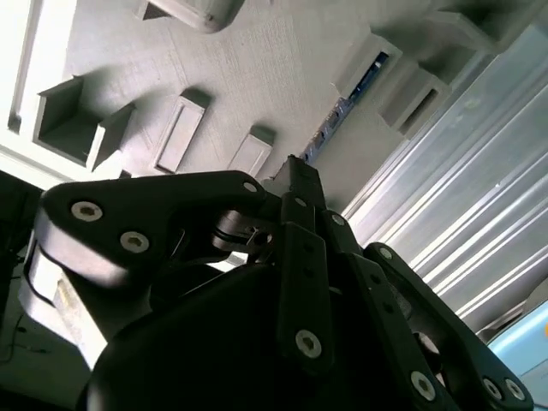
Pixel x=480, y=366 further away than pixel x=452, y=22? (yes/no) No
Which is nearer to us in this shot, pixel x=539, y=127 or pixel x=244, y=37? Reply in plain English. It's pixel x=244, y=37.
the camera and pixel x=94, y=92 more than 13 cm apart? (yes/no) Yes
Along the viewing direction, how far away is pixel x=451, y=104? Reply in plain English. 21.5 cm from the camera.
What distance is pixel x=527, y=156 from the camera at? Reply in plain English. About 23.2 cm from the camera.
